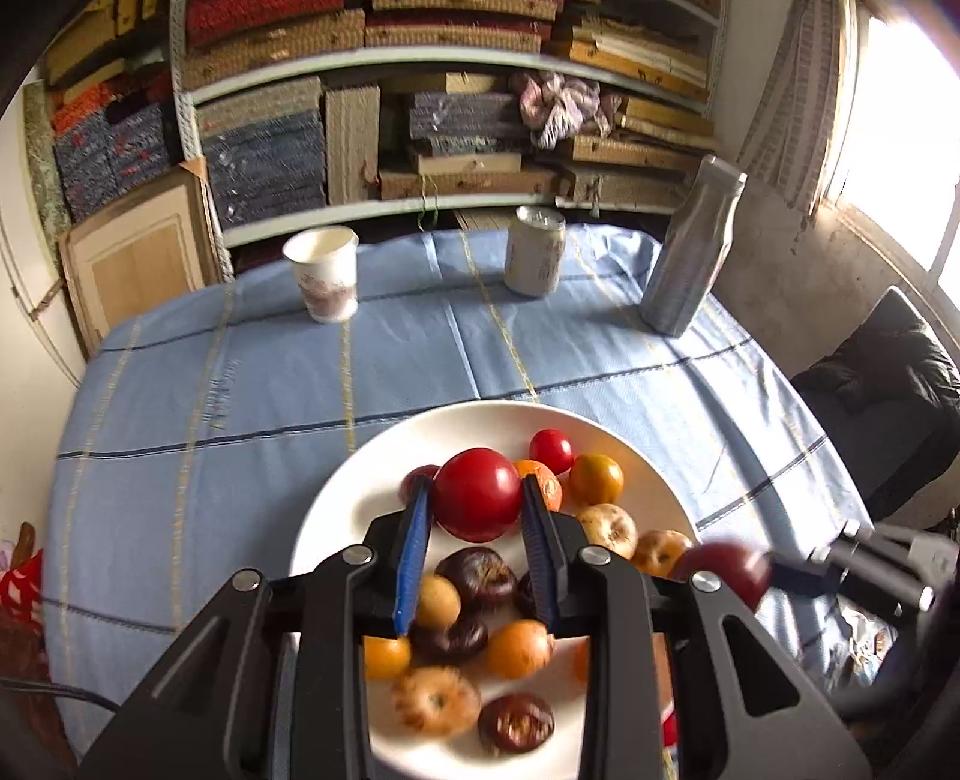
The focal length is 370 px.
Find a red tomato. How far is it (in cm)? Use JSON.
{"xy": [477, 495], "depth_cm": 10.5}
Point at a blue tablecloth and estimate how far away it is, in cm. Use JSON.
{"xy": [210, 390], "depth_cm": 29.2}
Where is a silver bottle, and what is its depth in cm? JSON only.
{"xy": [690, 252], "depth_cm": 31.5}
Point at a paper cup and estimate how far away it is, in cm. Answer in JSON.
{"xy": [324, 273], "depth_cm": 31.2}
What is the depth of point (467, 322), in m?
0.37
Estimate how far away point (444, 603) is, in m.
0.16
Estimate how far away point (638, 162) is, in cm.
102.0
